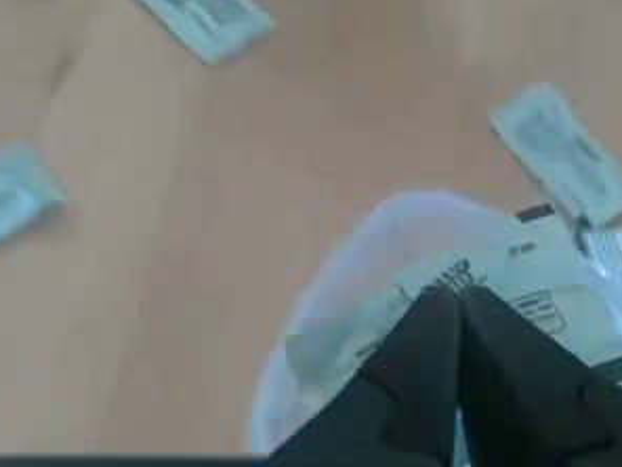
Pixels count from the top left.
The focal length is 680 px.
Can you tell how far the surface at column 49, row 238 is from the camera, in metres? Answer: It's about 0.22 m away.
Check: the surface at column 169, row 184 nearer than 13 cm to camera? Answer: No.
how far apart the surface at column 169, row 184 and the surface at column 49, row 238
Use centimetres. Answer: Around 4 cm.
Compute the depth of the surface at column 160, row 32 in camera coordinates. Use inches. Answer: It's 10 in away.
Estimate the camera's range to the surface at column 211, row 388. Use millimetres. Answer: Somewhere near 198 mm.
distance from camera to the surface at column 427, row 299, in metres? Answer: 0.10 m.
